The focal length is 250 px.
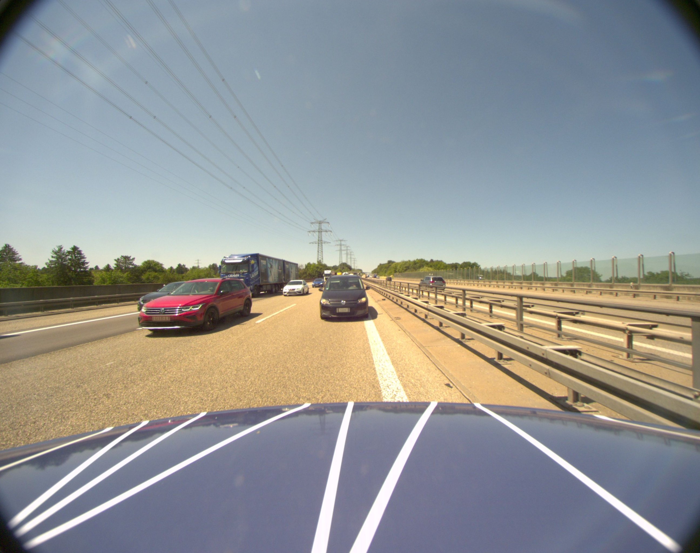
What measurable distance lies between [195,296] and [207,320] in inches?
90.3

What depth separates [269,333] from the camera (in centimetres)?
746

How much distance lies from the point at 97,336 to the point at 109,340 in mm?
1084

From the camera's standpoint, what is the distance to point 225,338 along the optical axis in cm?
707

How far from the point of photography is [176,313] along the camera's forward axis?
6.79 m

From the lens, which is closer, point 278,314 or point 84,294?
point 278,314

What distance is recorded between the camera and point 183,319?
6794mm

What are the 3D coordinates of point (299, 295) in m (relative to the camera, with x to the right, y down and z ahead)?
(-4.91, 1.53, 23.21)

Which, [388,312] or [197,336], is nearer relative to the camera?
[197,336]

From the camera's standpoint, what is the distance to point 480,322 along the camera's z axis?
780 cm

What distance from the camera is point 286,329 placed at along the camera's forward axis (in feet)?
26.3

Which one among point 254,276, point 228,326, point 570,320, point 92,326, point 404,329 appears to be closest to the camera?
point 570,320

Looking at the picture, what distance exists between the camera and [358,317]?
8326mm

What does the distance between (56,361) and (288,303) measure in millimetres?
11098

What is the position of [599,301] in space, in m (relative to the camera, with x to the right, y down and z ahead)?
(18.04, 1.61, 17.85)

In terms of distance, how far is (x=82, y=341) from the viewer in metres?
7.17

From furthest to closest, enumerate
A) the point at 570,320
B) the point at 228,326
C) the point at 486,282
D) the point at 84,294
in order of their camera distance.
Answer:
1. the point at 486,282
2. the point at 84,294
3. the point at 228,326
4. the point at 570,320

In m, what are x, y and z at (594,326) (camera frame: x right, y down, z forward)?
(4.82, 0.94, 4.87)

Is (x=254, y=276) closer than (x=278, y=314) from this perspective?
No

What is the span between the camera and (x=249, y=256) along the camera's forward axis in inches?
838

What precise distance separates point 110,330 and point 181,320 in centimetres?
436

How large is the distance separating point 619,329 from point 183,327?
9744 mm

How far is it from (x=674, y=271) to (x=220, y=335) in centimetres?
3043
